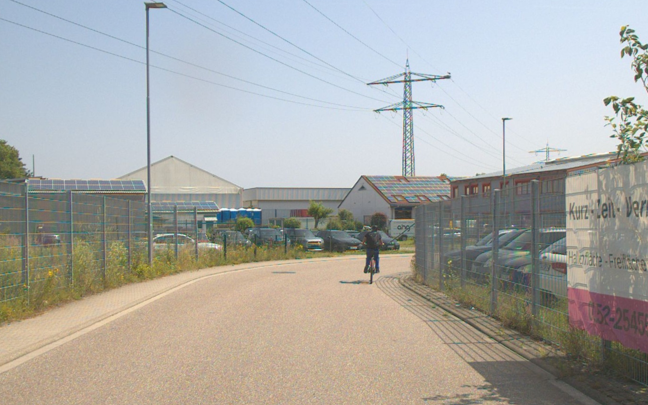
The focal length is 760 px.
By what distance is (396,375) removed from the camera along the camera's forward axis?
7787mm

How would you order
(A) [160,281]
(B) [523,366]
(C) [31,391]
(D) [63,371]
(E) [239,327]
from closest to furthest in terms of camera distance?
(C) [31,391]
(D) [63,371]
(B) [523,366]
(E) [239,327]
(A) [160,281]

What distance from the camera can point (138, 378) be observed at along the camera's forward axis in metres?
7.46

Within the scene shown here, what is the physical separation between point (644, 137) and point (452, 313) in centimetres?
667

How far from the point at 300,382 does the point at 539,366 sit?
2.82 m

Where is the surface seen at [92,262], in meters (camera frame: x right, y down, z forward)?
(-4.87, 1.20, 15.98)

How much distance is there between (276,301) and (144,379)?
8040 millimetres

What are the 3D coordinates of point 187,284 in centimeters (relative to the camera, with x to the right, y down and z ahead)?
(-356, 202, 1971)

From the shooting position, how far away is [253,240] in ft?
104

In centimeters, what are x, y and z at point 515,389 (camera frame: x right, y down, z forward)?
(182, 169, 716)

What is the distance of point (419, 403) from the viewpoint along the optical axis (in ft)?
21.7

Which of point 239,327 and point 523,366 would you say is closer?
point 523,366

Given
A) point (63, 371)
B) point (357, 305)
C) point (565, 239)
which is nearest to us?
point (63, 371)

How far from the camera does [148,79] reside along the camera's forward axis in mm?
22444

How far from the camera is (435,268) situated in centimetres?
1907

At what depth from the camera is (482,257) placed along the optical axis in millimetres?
14070

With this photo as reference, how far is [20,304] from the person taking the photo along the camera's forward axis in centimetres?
1235

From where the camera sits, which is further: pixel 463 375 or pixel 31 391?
pixel 463 375

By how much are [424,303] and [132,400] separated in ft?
31.0

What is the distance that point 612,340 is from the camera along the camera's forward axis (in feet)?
26.1

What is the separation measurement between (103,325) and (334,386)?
5.43 metres

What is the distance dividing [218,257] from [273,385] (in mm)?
22048

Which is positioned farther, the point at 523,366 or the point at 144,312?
the point at 144,312
